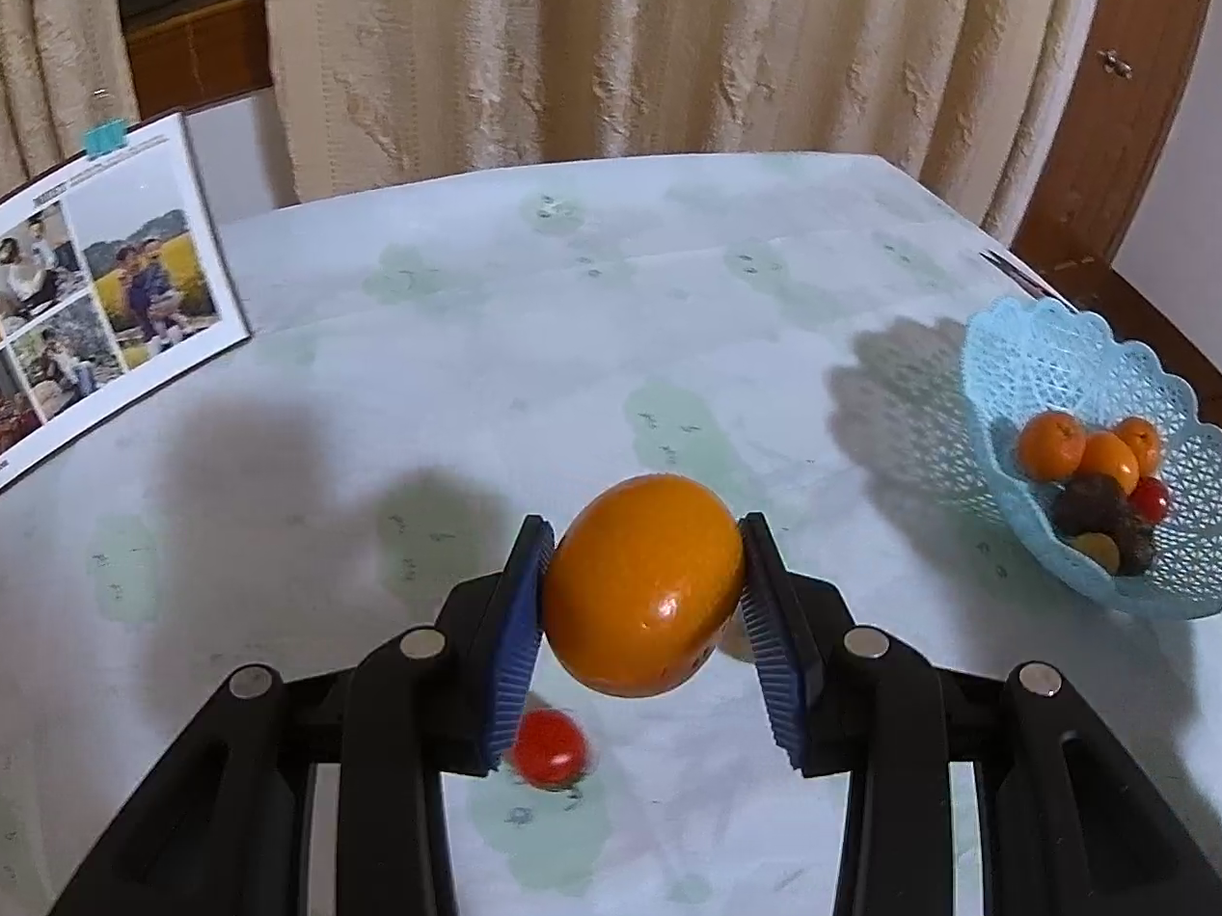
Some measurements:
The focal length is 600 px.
Would the large orange fruit at column 641, row 584 need a longer hook than the half-hidden small fruit at column 1054, row 436 to pull it in to the camera?
=> no
Suppose the image were accidentally flipped top-to-bottom. On which side of centre would the light blue lattice basket at column 1027, row 358 then be, left or right?
=> right
By the rule that equal-sized things look smaller with distance, which of two equal-sized objects at these positions would seem largest, the large orange fruit at column 641, row 584 or the half-hidden small fruit at column 1054, row 436?
=> the large orange fruit
To push the light blue lattice basket at column 1027, row 358 aside, should the gripper travel along the left or right part of the frame?
=> right
A tool is carried from the large orange fruit at column 641, row 584 straight over to the half-hidden small fruit at column 1054, row 436. Does it head left or right in the picture?
=> right
